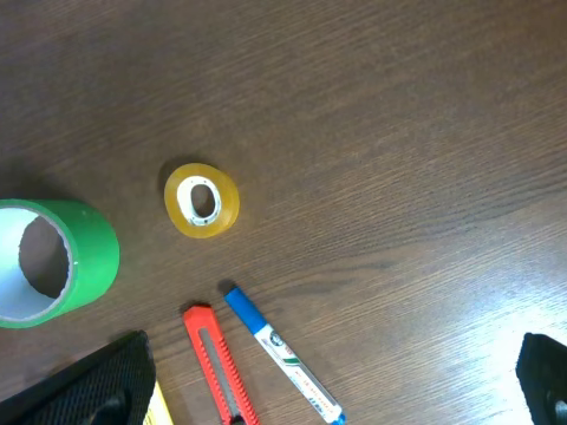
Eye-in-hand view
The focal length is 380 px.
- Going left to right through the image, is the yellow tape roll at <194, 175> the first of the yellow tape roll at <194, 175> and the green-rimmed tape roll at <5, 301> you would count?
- no
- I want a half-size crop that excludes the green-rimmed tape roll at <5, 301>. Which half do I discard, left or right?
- left
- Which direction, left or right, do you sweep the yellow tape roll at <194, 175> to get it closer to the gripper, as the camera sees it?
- right
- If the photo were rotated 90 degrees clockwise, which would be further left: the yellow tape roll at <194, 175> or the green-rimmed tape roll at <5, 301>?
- the green-rimmed tape roll
